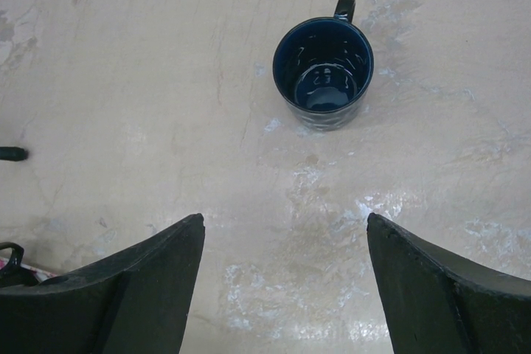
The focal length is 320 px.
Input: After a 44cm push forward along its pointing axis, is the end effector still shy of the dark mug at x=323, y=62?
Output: no
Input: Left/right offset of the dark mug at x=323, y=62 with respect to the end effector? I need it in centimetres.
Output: right: 4.3cm
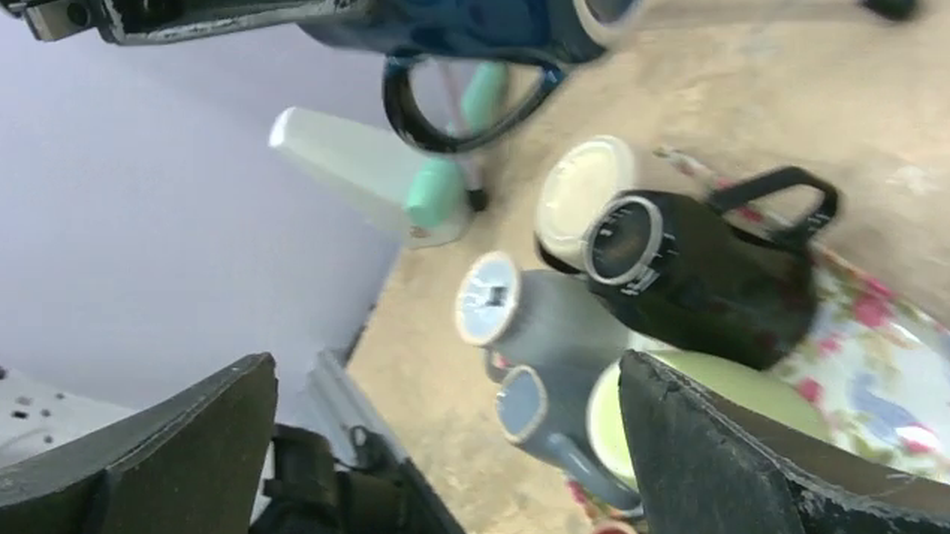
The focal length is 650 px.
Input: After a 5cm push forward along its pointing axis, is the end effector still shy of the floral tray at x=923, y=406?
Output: yes
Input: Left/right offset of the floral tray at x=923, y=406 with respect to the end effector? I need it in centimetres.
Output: right: 22.0cm
